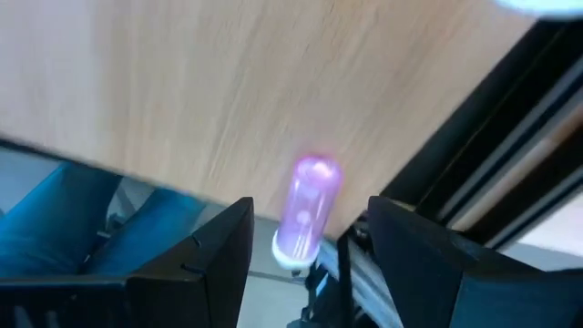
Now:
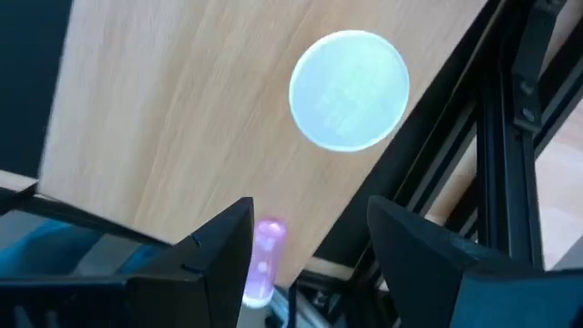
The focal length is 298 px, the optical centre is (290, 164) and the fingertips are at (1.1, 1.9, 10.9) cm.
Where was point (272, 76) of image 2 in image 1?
out of view
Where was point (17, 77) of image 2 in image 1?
out of view
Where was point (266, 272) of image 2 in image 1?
[309, 223]
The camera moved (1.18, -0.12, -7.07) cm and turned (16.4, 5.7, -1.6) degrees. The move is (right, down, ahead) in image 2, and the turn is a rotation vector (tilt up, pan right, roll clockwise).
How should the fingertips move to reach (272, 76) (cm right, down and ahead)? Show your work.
Match in image 1: out of view, so can't triangulate
Estimated depth ≈ 17.7 cm
Right of the camera = (x - centre x) · depth / focal length = (272 - 290) · 17.7 / 298 = -1.1 cm
Down from the camera = (y - centre y) · depth / focal length = (76 - 164) · 17.7 / 298 = -5.2 cm
From the fingertips = (right, down, depth) - fingertips = (-1.1, -5.2, 17.7) - (1.1, 1.9, 10.9) = (-2.2, -7.1, 6.8) cm
Between the fingers? no
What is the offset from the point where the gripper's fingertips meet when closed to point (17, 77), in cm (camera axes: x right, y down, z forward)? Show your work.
Match in image 1: out of view, so can't triangulate
Estimated depth ≈ 22.0 cm
Right of the camera ≈ -20.4 cm
Down from the camera ≈ -6.4 cm
From the fingertips = (right, down, depth) - fingertips = (-20.4, -6.4, 22.0) - (1.1, 1.9, 10.9) = (-21.5, -8.3, 11.1) cm
Between the fingers? no
